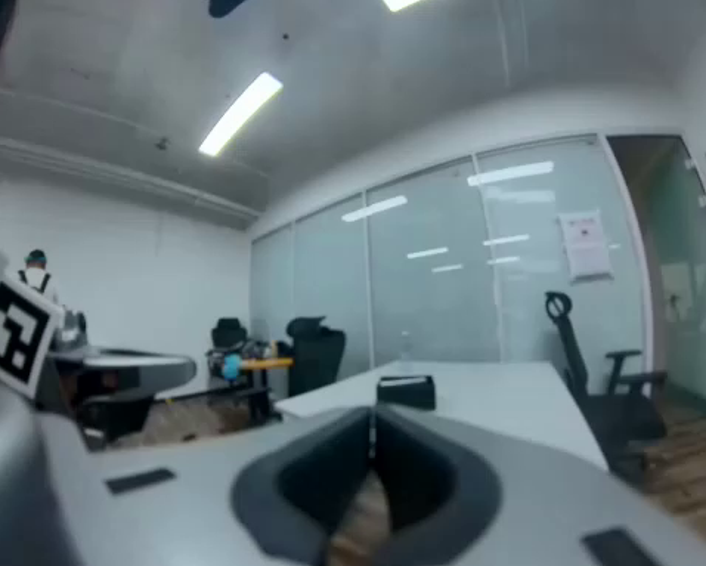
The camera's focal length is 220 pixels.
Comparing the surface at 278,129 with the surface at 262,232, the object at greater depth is the surface at 262,232.
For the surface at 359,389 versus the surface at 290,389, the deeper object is the surface at 290,389.
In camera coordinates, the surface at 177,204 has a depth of 283 cm.
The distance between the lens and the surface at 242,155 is 295 cm.
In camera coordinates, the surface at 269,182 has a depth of 335 cm.
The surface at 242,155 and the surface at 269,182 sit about 58 cm from each other.
